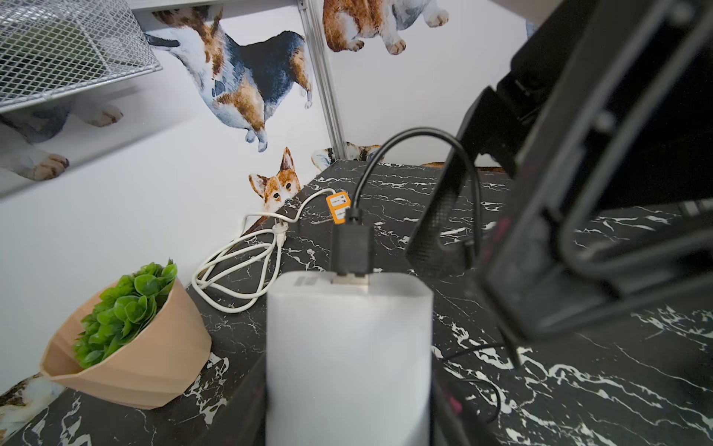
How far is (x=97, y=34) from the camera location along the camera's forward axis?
0.929 ft

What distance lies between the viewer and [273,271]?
18.24 inches

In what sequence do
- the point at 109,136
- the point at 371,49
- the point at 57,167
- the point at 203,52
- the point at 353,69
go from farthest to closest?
the point at 353,69 > the point at 371,49 > the point at 203,52 > the point at 109,136 > the point at 57,167

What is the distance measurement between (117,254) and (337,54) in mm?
636

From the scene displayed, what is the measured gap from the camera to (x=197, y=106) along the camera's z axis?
0.486 metres

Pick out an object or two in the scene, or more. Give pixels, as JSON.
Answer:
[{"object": "black plug", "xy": [353, 247]}, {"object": "black cable", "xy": [376, 158]}]

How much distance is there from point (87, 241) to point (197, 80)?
320 millimetres

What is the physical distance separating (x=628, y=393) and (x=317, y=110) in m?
0.762

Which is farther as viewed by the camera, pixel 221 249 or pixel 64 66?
pixel 221 249

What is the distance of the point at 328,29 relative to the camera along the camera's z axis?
64.1 centimetres

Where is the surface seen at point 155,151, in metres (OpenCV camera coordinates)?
(-0.344, -0.109, 0.444)

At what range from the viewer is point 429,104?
0.600m

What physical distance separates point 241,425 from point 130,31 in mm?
429

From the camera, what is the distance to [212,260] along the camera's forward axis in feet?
1.736

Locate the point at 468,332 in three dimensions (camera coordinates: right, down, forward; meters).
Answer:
(0.148, 0.132, 0.307)

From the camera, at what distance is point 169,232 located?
1.562ft

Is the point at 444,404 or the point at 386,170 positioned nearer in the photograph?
the point at 444,404

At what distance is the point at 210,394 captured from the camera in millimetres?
319
